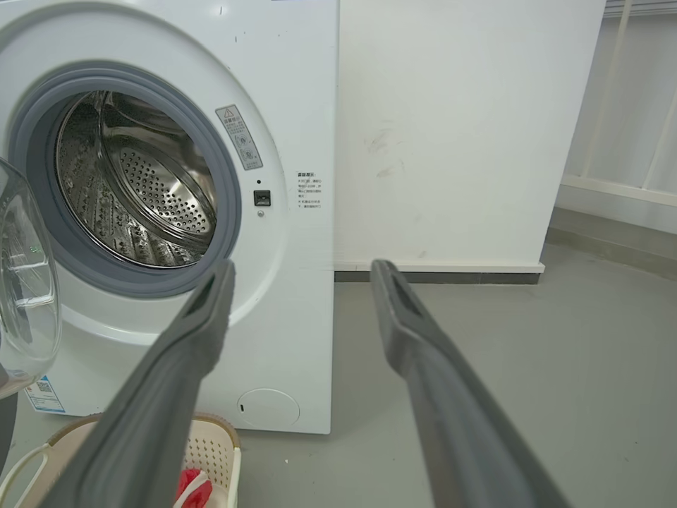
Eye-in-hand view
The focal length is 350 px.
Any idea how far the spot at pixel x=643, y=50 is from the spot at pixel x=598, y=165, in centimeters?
40.7 cm
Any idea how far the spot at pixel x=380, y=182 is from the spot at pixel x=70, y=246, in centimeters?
79.0 cm
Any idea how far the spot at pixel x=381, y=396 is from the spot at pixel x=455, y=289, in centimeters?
53.0 cm
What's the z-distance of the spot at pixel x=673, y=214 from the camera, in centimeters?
144.7 cm
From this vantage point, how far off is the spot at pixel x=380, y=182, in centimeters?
104.2 cm
